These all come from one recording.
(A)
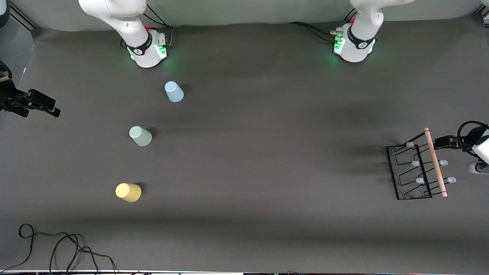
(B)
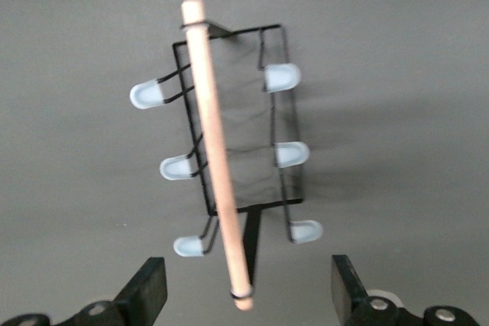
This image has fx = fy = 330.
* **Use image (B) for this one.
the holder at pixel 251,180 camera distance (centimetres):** 44
